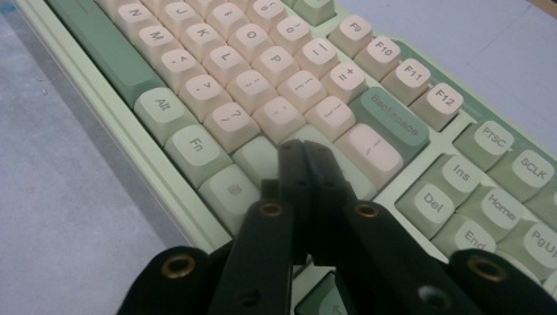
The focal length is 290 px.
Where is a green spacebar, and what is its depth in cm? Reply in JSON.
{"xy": [132, 76], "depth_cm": 12.0}
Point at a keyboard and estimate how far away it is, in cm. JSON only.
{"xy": [213, 79], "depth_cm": 12.6}
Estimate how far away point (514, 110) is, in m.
0.197
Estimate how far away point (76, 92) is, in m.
0.144
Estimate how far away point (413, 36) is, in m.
0.220
